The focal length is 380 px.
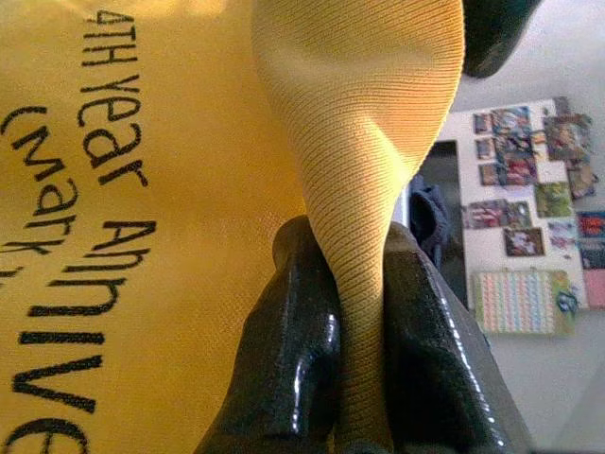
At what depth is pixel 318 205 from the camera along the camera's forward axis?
71 millimetres

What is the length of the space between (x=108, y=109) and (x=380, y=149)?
99 millimetres

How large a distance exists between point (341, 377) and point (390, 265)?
0.068ft

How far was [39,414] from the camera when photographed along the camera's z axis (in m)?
0.086

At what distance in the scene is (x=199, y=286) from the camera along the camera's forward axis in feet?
0.337

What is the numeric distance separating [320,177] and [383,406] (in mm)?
41

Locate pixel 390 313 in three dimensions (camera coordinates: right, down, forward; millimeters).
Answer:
(15, 14, 61)

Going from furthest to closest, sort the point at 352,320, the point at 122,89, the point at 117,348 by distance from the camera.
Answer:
1. the point at 122,89
2. the point at 117,348
3. the point at 352,320

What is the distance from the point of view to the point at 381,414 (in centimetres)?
6.3

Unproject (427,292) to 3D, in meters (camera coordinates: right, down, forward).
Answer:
(0.020, 0.011, 0.061)

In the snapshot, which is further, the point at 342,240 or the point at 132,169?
the point at 132,169

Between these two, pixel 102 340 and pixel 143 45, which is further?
pixel 143 45

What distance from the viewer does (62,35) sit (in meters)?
0.143

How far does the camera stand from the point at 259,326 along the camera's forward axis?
0.198 feet

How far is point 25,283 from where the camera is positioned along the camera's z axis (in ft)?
0.346

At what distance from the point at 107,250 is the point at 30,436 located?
0.155 ft

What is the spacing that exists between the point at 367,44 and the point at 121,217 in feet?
0.282

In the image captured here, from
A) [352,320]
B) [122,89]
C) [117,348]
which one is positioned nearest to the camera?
[352,320]

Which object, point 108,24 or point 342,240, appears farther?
point 108,24

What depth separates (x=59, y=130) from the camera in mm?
127

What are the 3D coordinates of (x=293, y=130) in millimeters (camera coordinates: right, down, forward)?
(-2, -20, 83)

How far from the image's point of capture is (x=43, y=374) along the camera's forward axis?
9.1 centimetres

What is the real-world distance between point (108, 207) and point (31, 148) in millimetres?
37
